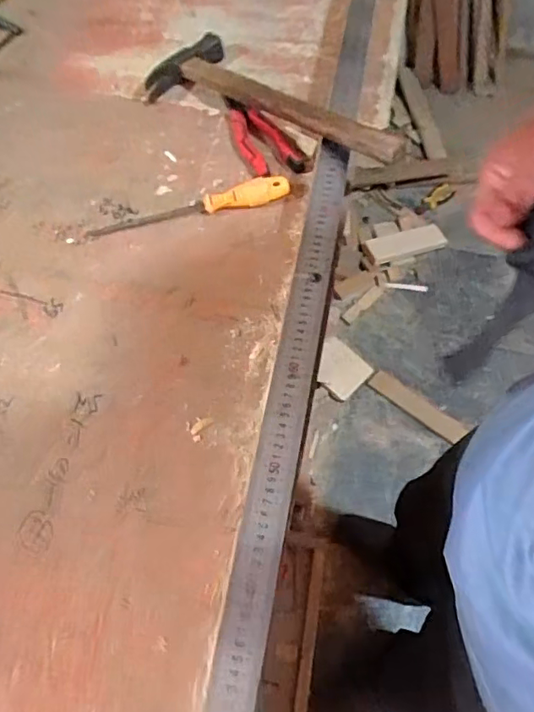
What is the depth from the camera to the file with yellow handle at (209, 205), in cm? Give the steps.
Edge pixels: (89, 238), (282, 177)
True span parallel to the image plane ~ 24.2 cm
Span in pixels = sqrt((282 - 89)**2 + (238 - 177)**2) = 202 px
Focal length ~ 560 px
Distance = focal length * true span / span in pixels = 560 * 24.2 / 202 = 67.1 cm
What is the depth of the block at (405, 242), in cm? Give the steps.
Edge pixels: (366, 255), (443, 233)
True span parallel to the image plane ~ 24.3 cm
Span in pixels = sqrt((443 - 366)**2 + (255 - 233)**2) = 80 px
Distance = focal length * true span / span in pixels = 560 * 24.3 / 80 = 170.1 cm
